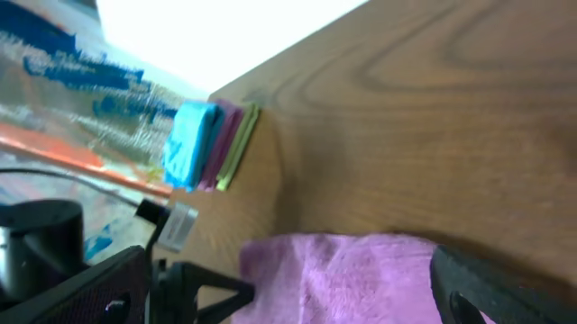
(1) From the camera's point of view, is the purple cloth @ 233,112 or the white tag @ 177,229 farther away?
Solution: The purple cloth is more distant.
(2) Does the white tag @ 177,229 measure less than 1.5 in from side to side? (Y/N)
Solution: Y
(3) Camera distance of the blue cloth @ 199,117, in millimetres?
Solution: I'd say 467 mm.
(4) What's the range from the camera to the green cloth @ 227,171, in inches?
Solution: Somewhere near 19.0 in.
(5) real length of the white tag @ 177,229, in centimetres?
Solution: 4.1 cm.
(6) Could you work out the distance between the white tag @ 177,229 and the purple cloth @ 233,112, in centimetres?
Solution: Estimated: 25.7 cm.
